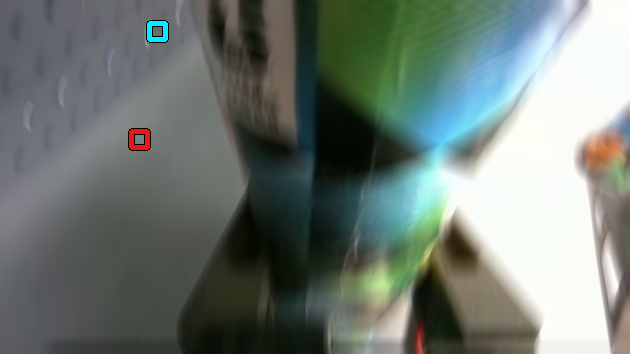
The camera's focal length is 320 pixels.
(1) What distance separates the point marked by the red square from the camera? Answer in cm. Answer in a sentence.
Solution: The depth is 27.4 centimeters.
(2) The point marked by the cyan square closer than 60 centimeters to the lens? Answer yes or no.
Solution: yes
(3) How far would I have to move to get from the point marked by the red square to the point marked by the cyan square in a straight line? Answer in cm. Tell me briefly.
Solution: Approximately 12.5 centimeters.
